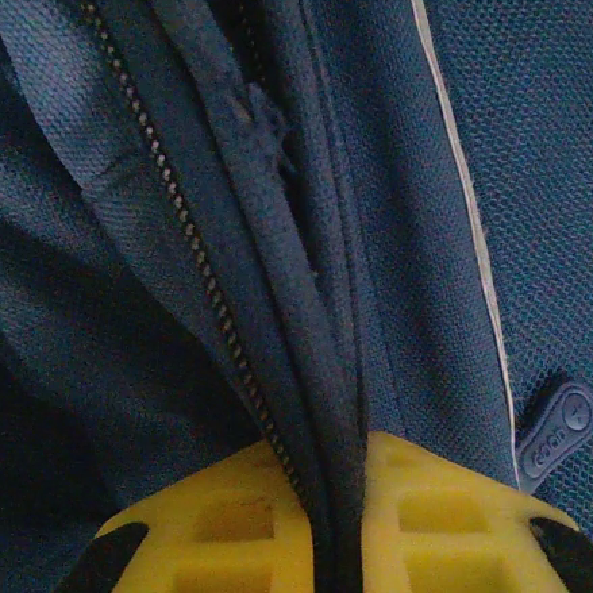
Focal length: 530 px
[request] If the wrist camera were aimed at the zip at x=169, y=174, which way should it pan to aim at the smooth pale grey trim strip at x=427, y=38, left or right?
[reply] Right
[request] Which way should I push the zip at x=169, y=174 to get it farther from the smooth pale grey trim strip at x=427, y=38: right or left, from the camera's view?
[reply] Left
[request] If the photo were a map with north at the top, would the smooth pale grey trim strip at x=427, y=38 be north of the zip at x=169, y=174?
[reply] Yes
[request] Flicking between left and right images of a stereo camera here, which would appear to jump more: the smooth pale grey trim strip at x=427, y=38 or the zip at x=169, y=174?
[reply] The zip
